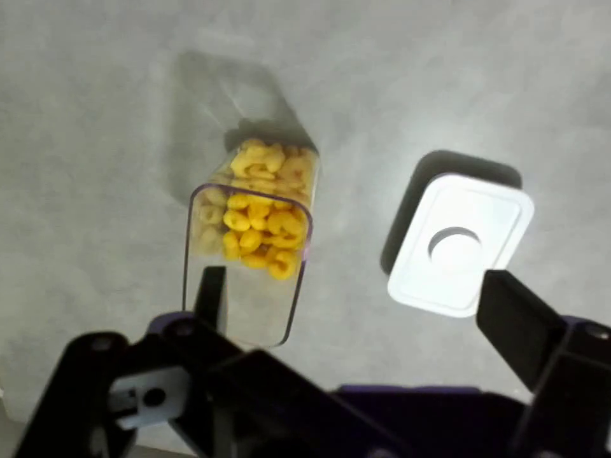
Prompt: How long would a straight line from the surface at (583, 199) to the surface at (489, 114) be?
Response: 13.4 centimeters

Prompt: How long would a straight line from the surface at (249, 83) to the surface at (434, 381) be?
Response: 44.8 centimeters

Prompt: How long would a straight line from the surface at (381, 301) to the surface at (337, 355) be?
Response: 10.7 centimeters

Prompt: The surface at (249, 83): less than 20 centimeters from camera? (Y/N)
Response: N

